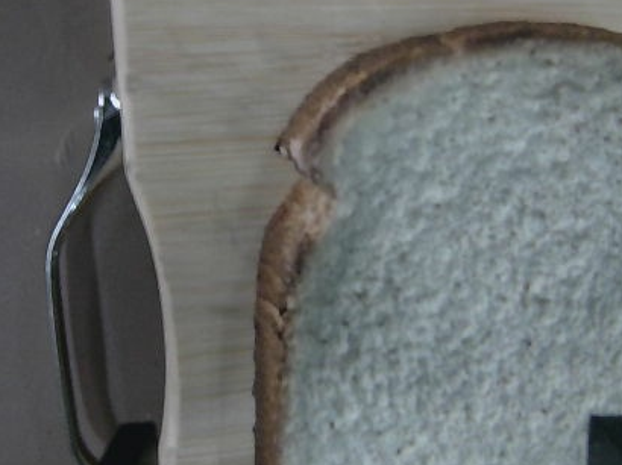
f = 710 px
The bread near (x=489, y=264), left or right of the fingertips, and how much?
Approximately 2.5 cm to the right.

